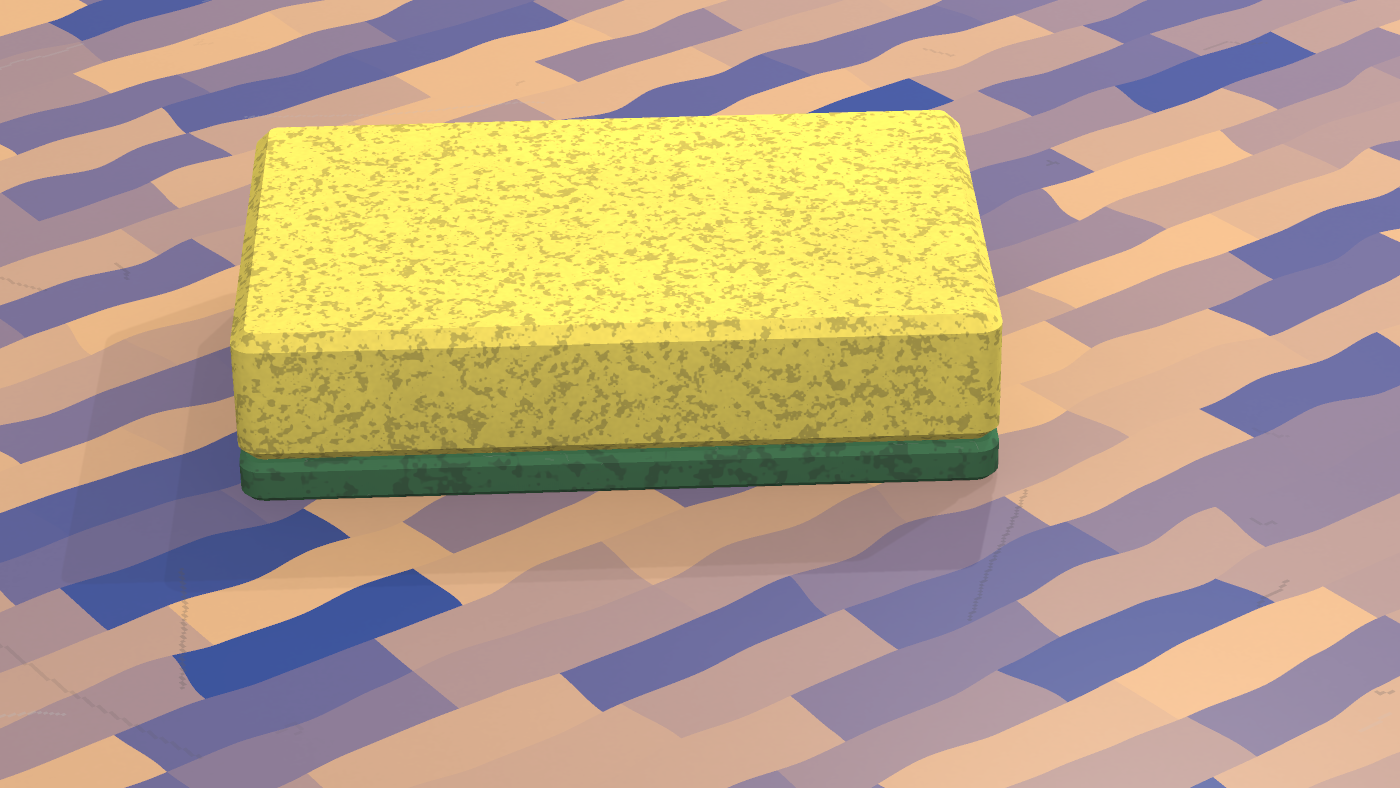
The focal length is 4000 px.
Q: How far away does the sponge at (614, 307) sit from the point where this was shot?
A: about 54.1 centimetres
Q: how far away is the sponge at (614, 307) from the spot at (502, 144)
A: about 5.4 centimetres
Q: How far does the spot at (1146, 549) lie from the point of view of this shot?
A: about 53.4 centimetres
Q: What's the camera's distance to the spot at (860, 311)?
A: about 53.9 centimetres
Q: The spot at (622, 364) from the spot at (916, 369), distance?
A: about 4.0 centimetres
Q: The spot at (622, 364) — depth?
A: about 53.8 centimetres
